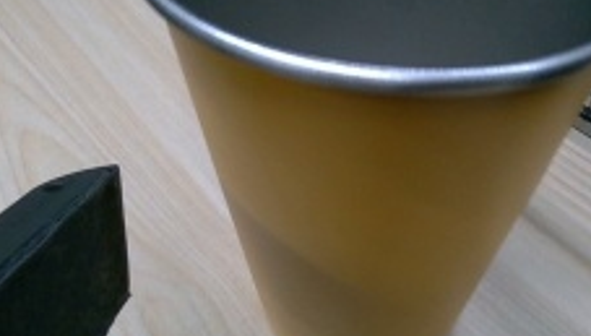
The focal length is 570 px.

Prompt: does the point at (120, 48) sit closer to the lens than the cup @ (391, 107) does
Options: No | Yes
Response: No

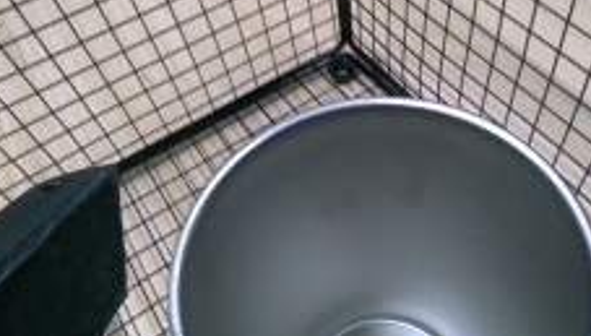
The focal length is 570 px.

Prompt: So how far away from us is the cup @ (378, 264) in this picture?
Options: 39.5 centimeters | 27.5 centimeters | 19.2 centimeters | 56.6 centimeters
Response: 19.2 centimeters

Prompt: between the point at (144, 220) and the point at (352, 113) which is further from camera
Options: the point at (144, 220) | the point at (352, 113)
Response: the point at (144, 220)

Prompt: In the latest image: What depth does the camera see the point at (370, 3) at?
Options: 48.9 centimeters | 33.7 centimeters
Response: 33.7 centimeters

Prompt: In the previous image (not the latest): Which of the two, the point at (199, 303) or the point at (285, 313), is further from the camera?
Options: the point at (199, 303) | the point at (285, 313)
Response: the point at (199, 303)

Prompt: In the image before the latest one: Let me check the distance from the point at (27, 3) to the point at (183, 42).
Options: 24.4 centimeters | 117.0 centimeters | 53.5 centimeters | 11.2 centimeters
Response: 24.4 centimeters

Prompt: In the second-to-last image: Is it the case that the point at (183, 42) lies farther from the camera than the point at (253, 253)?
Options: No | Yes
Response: No

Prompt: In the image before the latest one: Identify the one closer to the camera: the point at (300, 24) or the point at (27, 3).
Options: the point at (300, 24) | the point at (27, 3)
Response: the point at (300, 24)

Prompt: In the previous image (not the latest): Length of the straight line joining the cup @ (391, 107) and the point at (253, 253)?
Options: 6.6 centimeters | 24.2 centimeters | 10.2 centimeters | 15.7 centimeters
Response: 6.6 centimeters

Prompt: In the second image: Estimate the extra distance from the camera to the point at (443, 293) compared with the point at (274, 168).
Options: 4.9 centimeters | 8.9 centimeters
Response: 4.9 centimeters

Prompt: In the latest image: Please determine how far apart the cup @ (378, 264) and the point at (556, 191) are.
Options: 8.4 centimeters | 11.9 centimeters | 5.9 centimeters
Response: 8.4 centimeters

